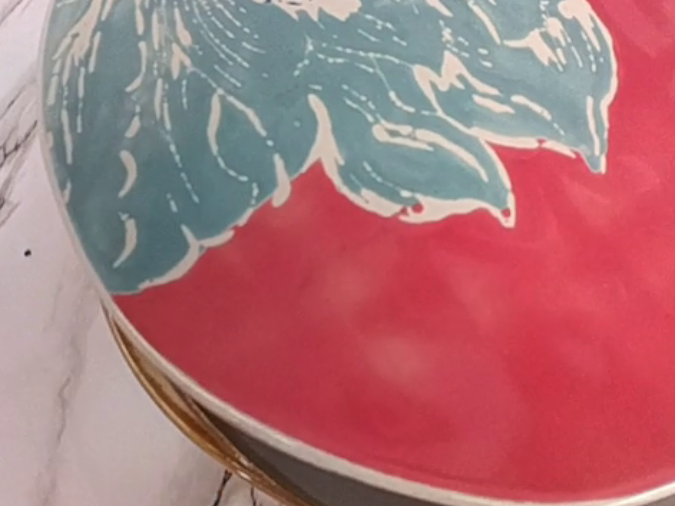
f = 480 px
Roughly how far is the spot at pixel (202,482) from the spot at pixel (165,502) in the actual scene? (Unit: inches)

approx. 0.6 in

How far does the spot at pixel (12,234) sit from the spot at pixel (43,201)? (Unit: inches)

approx. 0.7 in

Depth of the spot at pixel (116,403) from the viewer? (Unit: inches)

approx. 5.3 in

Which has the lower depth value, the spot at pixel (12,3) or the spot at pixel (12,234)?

the spot at pixel (12,234)

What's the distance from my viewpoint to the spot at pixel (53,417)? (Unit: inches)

approx. 5.4 in

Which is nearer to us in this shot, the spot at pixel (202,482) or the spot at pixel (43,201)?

the spot at pixel (202,482)

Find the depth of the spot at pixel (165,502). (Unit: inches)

approx. 5.0 in

